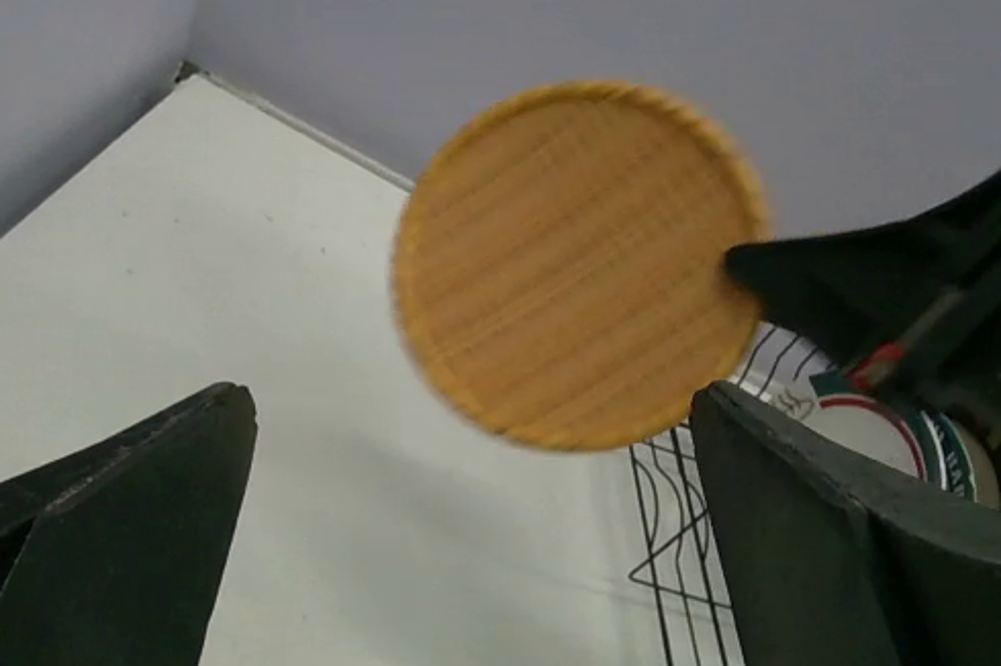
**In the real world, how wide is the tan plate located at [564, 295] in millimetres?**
150 mm

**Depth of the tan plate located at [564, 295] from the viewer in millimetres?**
365 mm

